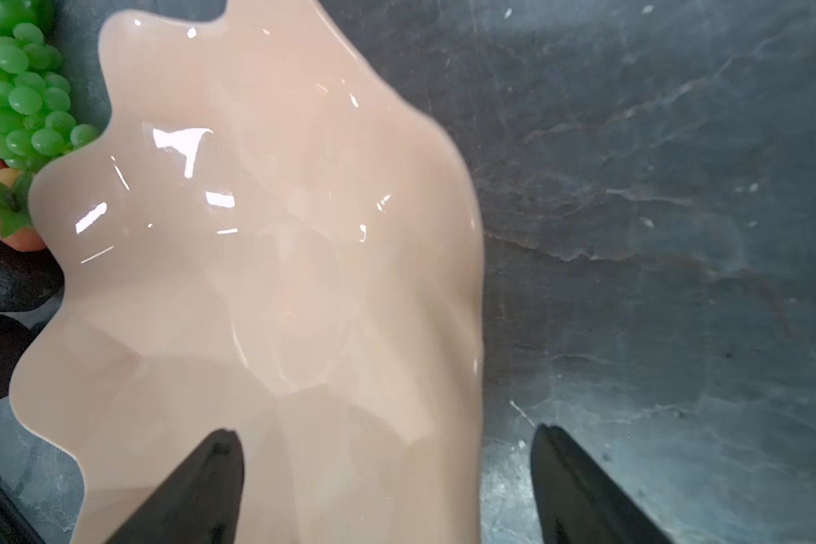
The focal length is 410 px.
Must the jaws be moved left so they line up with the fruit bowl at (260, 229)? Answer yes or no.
yes

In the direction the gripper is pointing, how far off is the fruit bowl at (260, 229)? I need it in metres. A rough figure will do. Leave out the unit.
0.12

